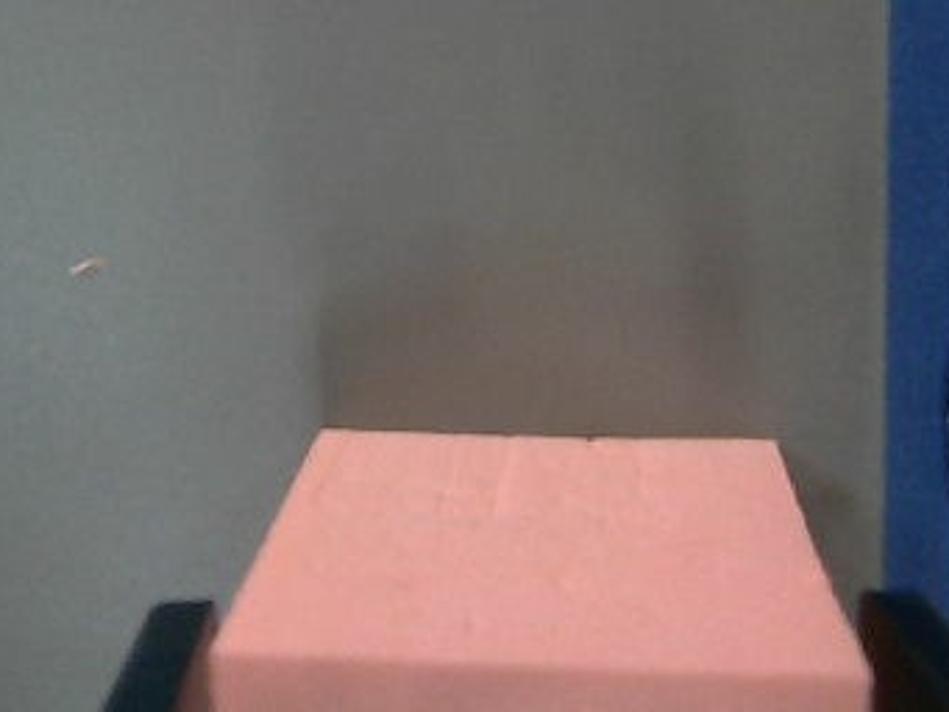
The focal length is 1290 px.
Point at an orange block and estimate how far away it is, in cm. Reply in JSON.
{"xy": [491, 638], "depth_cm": 12.0}
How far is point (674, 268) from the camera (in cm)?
17.1
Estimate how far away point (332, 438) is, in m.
0.176
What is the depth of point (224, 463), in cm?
18.0
